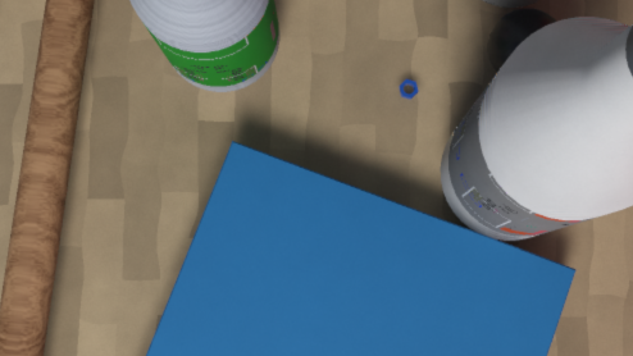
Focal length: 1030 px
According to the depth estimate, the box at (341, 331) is 53 cm from the camera.
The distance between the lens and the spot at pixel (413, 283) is 53 cm.
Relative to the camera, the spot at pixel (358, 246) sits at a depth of 54 cm.
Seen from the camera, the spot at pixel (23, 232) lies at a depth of 54 cm.
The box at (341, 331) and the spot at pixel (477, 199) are 11 cm apart.
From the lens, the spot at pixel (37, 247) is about 54 cm away.
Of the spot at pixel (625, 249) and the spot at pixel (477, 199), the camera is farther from the spot at pixel (625, 249).
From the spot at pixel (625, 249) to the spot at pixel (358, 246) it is 15 cm.
